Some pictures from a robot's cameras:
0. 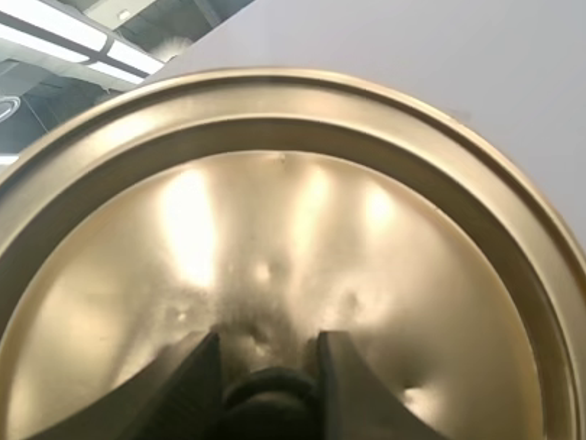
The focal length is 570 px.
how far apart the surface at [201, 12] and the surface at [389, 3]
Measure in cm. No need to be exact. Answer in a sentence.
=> It's about 272 cm.
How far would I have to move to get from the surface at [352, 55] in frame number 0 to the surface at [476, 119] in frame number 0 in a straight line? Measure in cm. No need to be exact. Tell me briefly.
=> 12 cm
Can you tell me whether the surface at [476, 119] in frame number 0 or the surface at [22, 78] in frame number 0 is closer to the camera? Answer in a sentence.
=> The surface at [476, 119] in frame number 0 is nearer.
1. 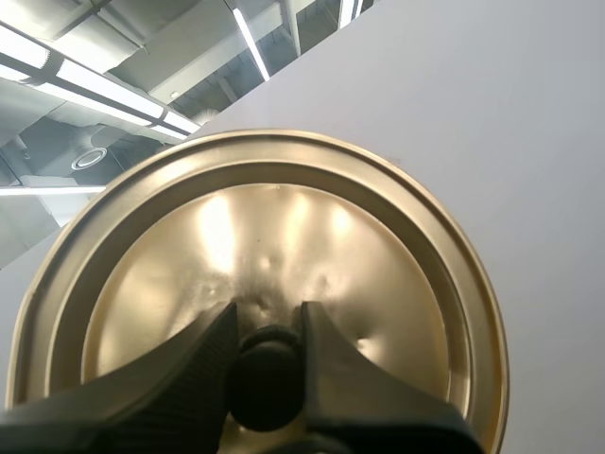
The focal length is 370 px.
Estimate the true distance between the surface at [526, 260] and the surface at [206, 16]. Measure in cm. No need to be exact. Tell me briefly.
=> approx 234 cm
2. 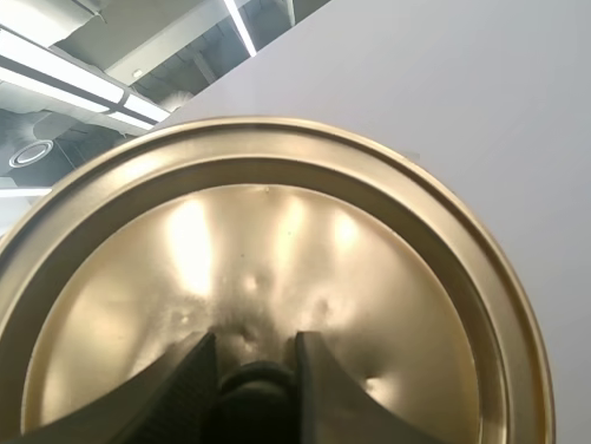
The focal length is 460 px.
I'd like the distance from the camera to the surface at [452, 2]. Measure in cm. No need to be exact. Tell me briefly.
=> 50 cm.
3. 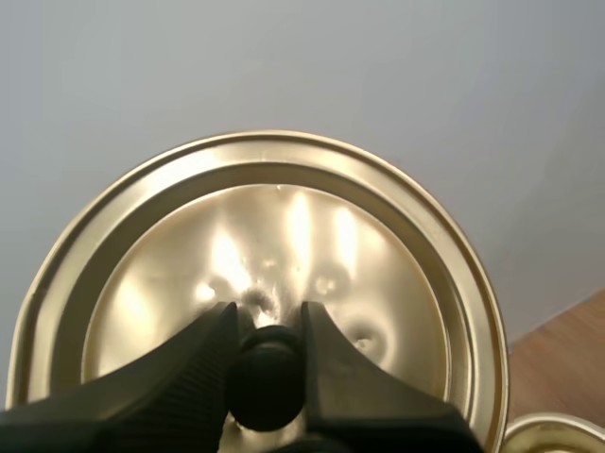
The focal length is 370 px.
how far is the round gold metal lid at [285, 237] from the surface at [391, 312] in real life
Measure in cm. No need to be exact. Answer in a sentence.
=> The distance is about 5 cm.
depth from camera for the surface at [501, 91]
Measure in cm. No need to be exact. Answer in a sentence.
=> The surface at [501, 91] sits about 34 cm away.
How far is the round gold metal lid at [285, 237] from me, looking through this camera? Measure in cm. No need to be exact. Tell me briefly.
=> 14 cm, roughly.
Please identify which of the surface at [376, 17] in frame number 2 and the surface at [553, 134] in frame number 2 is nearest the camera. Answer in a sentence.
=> The closer one is the surface at [553, 134] in frame number 2.
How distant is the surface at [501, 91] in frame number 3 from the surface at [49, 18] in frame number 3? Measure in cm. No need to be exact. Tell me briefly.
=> Roughly 37 cm in a straight line.
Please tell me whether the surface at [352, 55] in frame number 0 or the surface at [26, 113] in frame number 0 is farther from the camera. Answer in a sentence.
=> It's the surface at [26, 113] in frame number 0.
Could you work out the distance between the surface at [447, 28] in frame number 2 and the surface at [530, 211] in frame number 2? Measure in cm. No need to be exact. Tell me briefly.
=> Close to 22 cm.
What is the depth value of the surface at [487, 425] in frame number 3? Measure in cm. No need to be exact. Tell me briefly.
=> About 13 cm.
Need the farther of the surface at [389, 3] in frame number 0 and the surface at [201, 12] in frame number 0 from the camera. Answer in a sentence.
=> The surface at [201, 12] in frame number 0 is deeper.
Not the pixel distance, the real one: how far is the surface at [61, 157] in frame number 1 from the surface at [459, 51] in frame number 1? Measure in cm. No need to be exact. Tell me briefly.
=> Around 247 cm, point to point.
